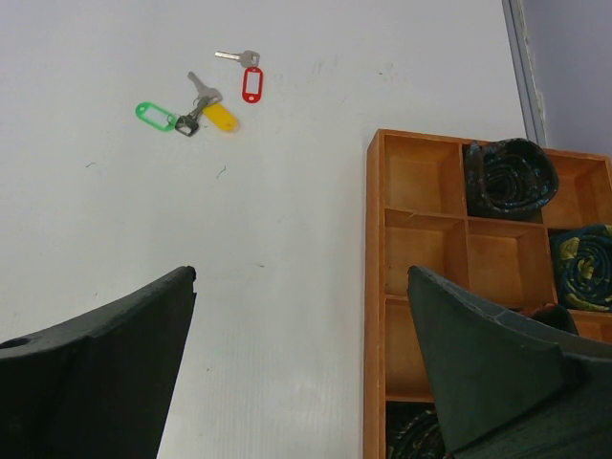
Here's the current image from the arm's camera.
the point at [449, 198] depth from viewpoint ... 15.3 inches
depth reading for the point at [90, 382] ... 3.0 inches
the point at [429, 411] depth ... 12.0 inches
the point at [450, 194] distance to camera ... 15.3 inches
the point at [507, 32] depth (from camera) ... 19.8 inches
